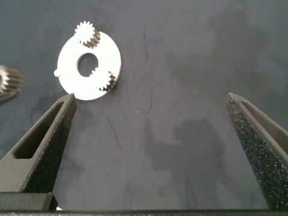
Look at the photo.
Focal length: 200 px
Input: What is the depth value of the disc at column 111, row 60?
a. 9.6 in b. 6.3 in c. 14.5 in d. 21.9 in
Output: c. 14.5 in
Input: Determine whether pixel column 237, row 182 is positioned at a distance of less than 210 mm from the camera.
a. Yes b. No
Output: b. No
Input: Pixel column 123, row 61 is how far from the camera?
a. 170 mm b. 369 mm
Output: b. 369 mm
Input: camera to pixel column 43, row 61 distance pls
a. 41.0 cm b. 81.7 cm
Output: a. 41.0 cm
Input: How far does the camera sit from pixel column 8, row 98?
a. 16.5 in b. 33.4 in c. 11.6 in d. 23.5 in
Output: c. 11.6 in
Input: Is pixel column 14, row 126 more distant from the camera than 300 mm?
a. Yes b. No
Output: a. Yes
